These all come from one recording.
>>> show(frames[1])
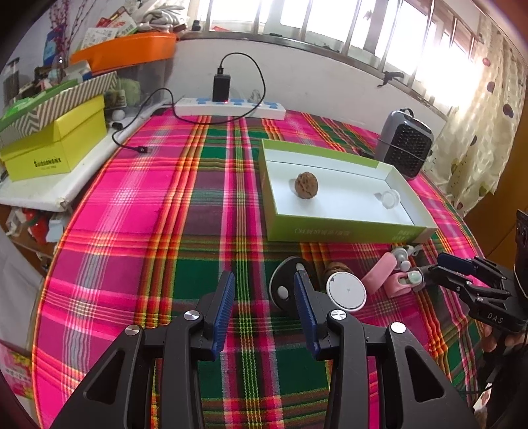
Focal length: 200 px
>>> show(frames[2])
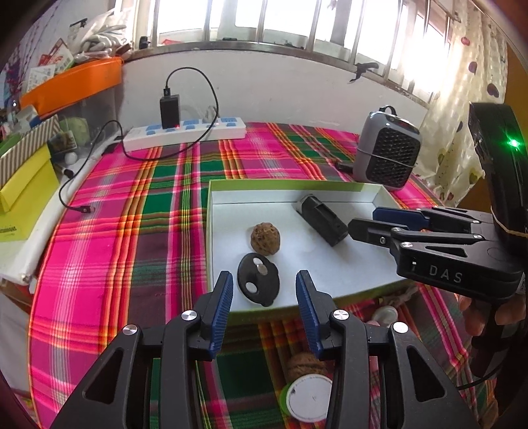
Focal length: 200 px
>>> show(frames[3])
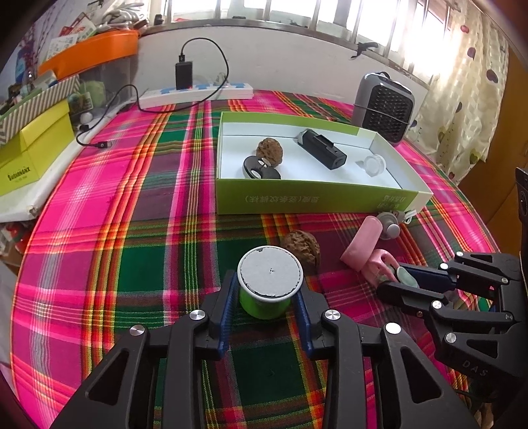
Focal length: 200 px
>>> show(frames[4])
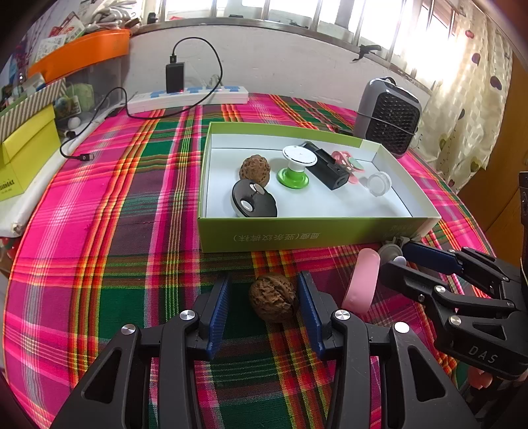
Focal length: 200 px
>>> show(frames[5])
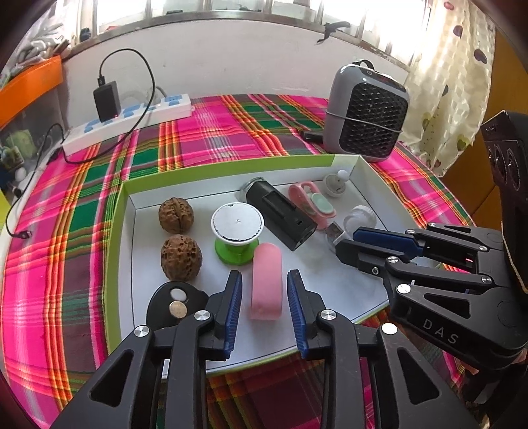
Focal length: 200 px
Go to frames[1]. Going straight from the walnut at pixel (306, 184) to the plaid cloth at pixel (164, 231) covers 15.8 centimeters.
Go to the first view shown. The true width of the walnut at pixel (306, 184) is 2.8 centimeters.
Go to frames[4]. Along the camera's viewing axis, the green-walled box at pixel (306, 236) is 13.6 centimeters out.
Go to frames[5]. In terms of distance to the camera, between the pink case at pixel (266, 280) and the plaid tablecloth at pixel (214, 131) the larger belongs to the plaid tablecloth.
